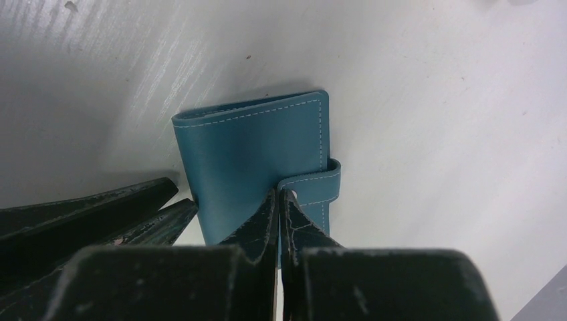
Depth-wise, which is further back, the spot at pixel (220, 55) or the spot at pixel (354, 113)? the spot at pixel (354, 113)
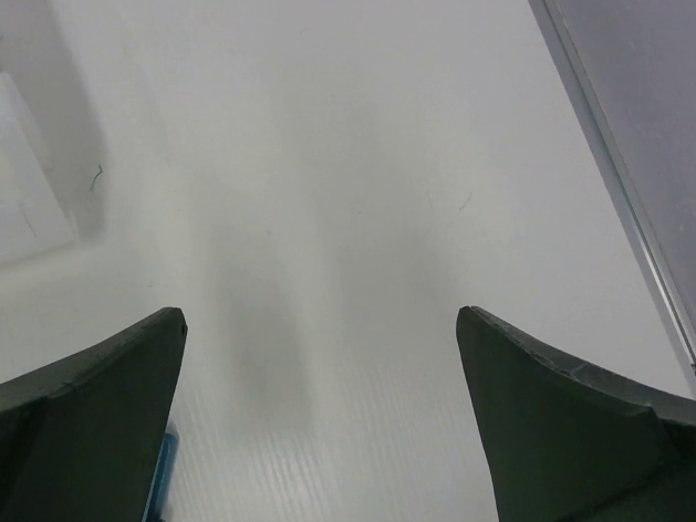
Depth-wise, which is further back, the spot at pixel (469, 303) or the spot at pixel (294, 355)? the spot at pixel (469, 303)
